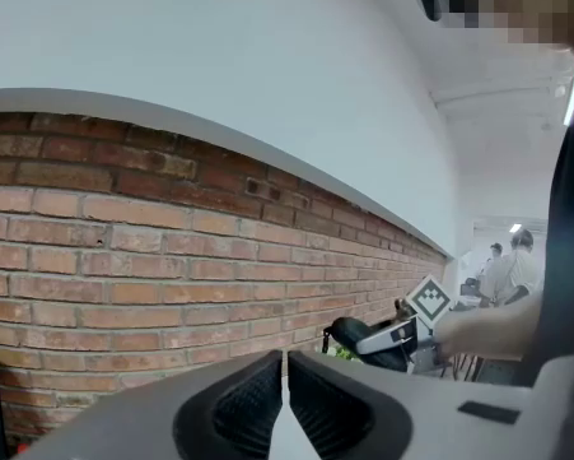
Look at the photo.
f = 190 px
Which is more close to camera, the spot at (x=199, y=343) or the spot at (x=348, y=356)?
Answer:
spot at (x=199, y=343)
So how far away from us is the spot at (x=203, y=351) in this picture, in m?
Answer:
0.420
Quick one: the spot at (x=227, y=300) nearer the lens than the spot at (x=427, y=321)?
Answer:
No.
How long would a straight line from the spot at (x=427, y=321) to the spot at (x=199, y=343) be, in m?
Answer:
0.511
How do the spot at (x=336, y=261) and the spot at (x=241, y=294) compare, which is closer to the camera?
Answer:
spot at (x=241, y=294)
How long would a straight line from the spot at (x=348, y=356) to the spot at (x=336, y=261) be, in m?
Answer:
0.356
